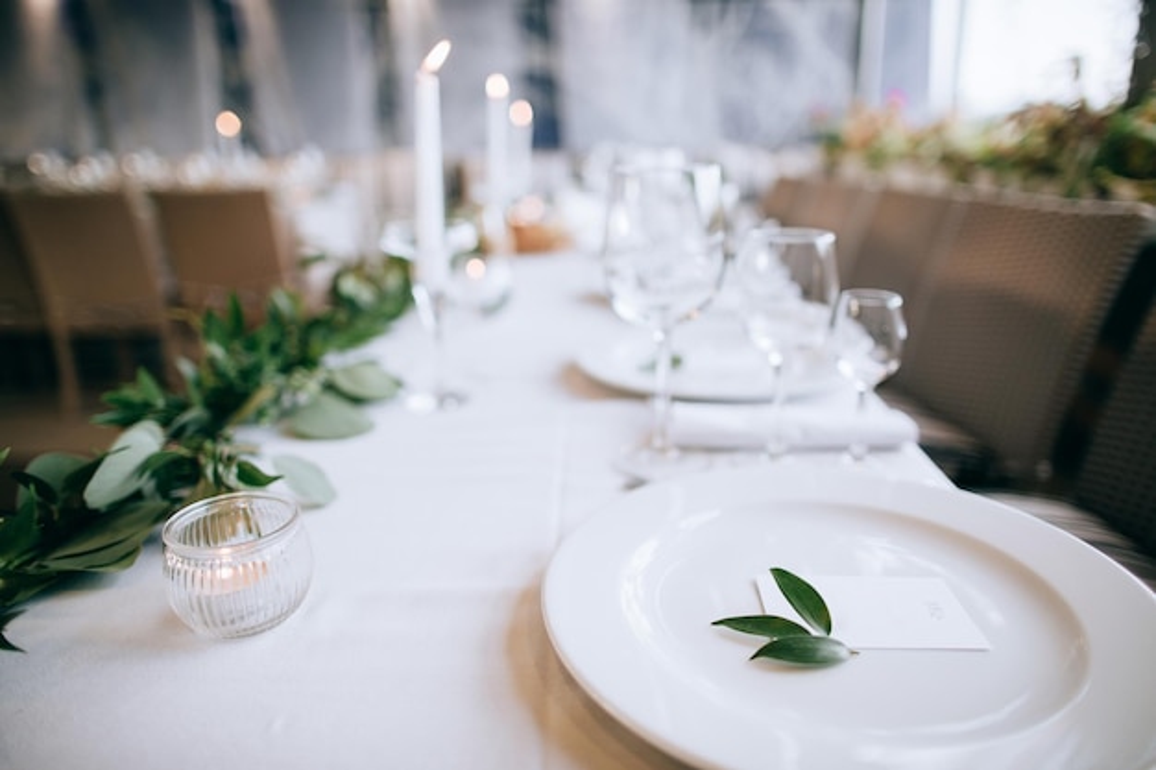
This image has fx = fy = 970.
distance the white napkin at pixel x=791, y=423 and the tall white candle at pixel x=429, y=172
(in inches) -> 14.1 inches.
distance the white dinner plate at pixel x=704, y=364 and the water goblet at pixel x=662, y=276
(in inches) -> 9.5 inches.
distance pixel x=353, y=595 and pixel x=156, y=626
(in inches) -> 4.0 inches.
